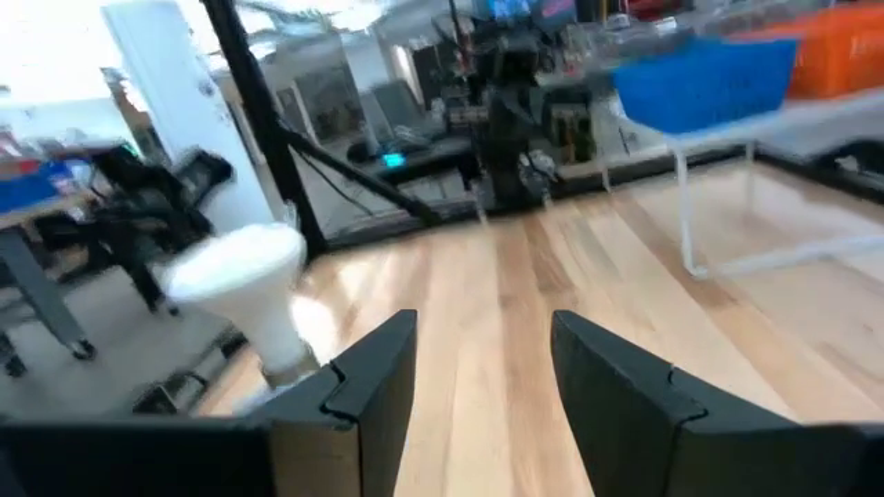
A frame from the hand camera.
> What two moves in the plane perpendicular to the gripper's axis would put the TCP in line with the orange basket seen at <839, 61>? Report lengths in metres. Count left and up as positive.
(-0.299, 0.073)
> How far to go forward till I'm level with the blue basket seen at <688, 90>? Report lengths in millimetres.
302
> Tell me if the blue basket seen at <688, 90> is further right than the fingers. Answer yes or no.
yes
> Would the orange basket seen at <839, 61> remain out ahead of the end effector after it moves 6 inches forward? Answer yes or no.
yes
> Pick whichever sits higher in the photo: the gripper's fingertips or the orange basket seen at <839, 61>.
the orange basket seen at <839, 61>
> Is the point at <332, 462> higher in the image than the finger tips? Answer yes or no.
no
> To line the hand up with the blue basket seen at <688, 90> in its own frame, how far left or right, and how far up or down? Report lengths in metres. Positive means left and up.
(-0.194, 0.051)
